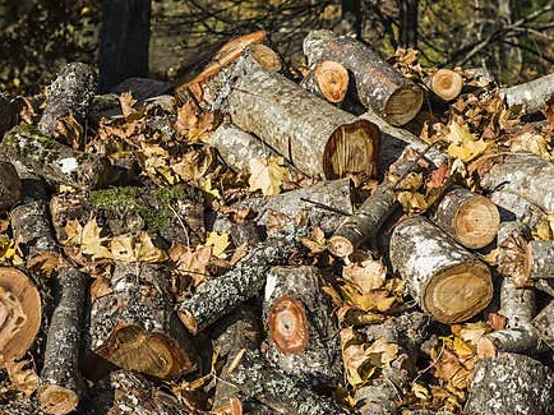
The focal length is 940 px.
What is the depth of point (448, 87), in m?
7.645
